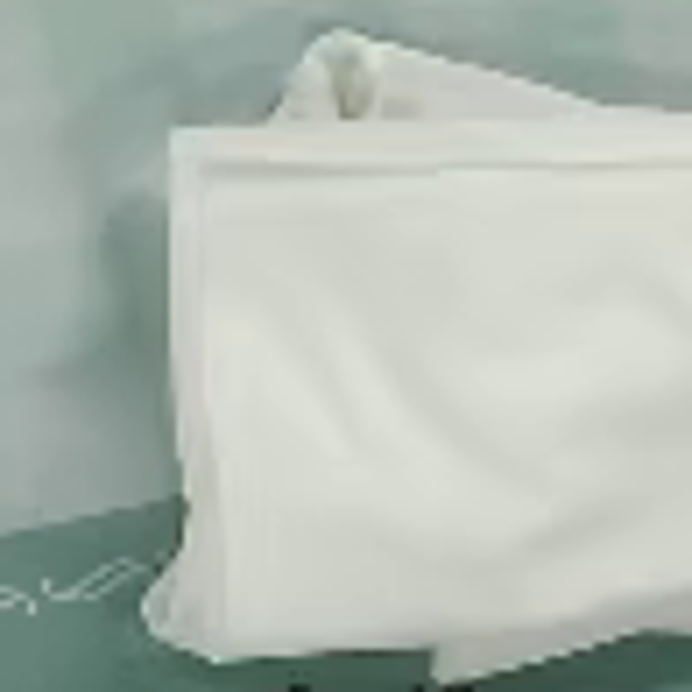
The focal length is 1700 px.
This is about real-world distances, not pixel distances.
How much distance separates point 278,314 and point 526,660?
0.129 meters

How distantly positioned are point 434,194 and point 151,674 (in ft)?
0.515

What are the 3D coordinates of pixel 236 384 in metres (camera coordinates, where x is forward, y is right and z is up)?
(0.462, -0.030, -0.011)

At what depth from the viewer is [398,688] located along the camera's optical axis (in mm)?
497

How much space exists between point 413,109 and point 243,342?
10.1 centimetres

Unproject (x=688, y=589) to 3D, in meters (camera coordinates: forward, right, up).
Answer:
(0.511, 0.104, -0.074)

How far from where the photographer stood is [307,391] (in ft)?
1.530

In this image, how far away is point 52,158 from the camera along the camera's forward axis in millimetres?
477

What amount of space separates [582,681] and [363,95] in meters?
0.194

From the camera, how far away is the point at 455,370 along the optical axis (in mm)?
481

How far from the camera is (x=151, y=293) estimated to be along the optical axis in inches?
19.01

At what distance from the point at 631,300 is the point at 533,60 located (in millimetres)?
93

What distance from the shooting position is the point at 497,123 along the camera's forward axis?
0.511 m

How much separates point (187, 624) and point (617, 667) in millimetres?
152

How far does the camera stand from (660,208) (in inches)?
20.29

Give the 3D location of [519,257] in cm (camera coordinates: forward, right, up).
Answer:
(49.4, 5.0, 2.5)

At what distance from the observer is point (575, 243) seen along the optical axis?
50.2 cm

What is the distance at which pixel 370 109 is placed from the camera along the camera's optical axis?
1.683ft
